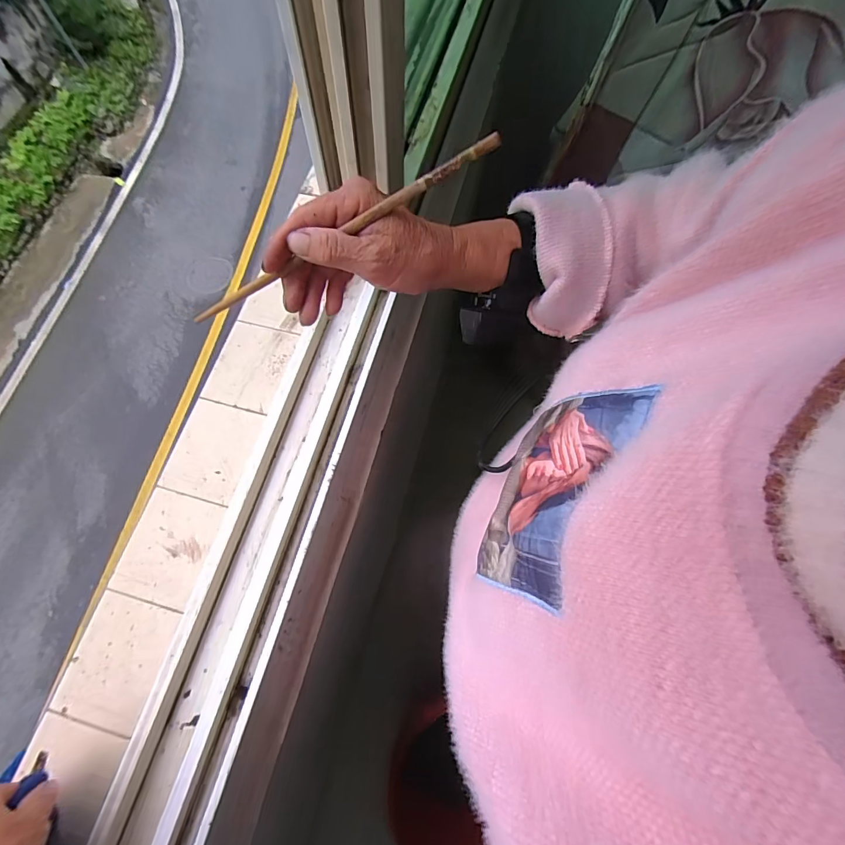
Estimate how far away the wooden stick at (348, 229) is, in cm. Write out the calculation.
Edges: (197, 322), (499, 138)
Physical size ≈ 22.8 cm
Size in the image = √((499 − 197)² + (322 − 138)²) = 354 px
Focal length ≈ 420 px
Distance from the camera = focal length × physical size ÷ size in the image = 420 × 22.8 ÷ 354 = 27.1 cm
